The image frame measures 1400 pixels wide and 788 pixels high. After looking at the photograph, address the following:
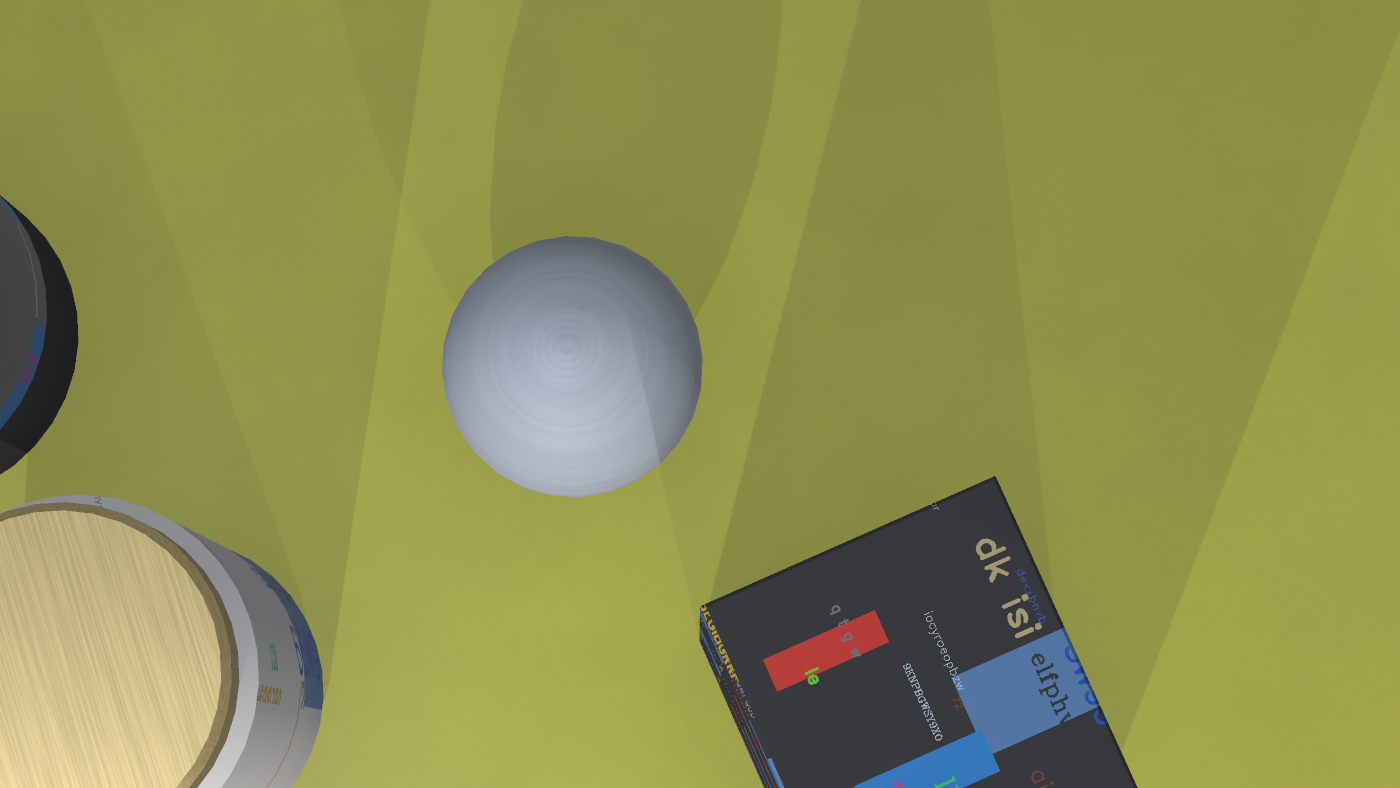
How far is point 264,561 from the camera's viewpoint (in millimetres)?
803

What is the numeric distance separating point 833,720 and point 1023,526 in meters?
0.18

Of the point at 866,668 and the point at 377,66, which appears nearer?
the point at 866,668

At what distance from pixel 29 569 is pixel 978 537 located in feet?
0.68

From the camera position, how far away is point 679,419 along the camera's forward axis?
2.501 feet

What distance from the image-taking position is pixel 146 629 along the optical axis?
0.66 meters

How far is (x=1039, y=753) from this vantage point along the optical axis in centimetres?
63.5

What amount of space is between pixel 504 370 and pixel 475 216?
0.267 feet

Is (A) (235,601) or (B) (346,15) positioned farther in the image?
(B) (346,15)

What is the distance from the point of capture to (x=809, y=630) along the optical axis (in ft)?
2.09

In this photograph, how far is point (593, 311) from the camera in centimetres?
74.6

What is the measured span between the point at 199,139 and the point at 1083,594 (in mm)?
267

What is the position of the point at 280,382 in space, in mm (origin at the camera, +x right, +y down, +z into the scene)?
(-112, -3, 809)

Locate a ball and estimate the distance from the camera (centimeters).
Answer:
(572,366), 74.2 centimeters

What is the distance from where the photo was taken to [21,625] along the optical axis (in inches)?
25.87

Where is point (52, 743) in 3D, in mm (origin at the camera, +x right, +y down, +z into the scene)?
(-140, 75, 654)

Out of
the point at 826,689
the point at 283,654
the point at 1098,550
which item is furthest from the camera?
the point at 1098,550

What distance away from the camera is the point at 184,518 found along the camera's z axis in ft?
2.64
